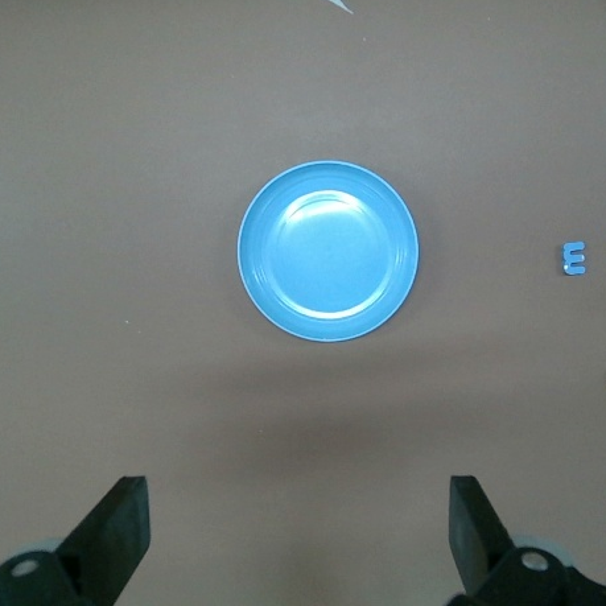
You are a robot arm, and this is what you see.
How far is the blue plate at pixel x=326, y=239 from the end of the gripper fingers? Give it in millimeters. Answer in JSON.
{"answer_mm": 429}
